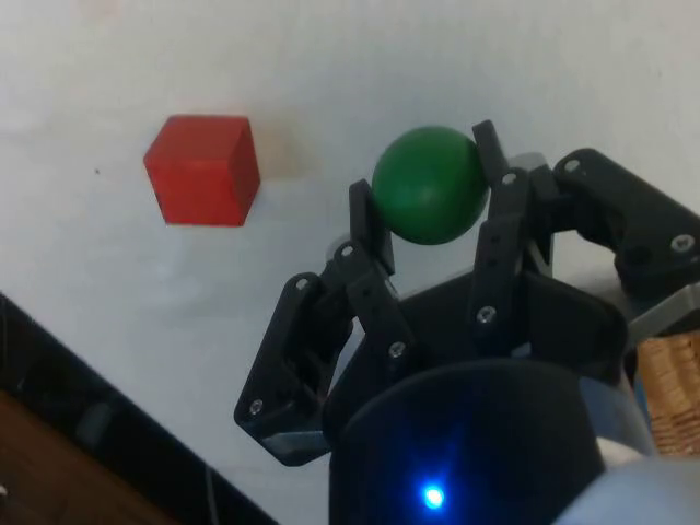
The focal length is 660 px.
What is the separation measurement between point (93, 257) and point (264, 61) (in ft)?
0.744

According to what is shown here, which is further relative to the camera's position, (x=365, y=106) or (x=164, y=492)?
(x=164, y=492)

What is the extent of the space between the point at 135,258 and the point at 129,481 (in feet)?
1.642

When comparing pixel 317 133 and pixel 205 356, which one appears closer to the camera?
pixel 317 133

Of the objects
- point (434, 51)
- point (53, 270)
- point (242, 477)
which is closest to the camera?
point (434, 51)

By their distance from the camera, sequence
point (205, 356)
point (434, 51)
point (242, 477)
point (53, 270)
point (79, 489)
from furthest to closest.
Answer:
point (79, 489), point (242, 477), point (205, 356), point (53, 270), point (434, 51)

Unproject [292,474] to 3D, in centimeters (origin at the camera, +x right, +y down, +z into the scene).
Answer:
(-6.3, 21.2, 70.8)

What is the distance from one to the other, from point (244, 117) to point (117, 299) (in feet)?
0.718

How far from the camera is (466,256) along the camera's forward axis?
1.502ft

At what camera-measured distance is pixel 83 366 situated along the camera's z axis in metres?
0.619

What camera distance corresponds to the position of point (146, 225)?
1.576 feet

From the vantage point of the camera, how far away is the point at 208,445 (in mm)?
689

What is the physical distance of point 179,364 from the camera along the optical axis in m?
0.595

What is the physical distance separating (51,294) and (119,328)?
0.060 meters

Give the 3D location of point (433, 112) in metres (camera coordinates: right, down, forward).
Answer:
(0.047, -0.094, 0.385)

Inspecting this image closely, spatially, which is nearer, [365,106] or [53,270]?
[365,106]

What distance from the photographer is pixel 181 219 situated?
0.403m

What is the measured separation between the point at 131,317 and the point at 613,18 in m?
0.418

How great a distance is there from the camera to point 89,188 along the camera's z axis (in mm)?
462

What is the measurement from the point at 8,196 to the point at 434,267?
0.308 meters

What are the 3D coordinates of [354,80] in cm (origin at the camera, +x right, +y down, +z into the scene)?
(0.2, -11.0, 37.7)

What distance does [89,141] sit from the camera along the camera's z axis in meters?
0.434

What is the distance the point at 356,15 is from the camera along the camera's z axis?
352mm
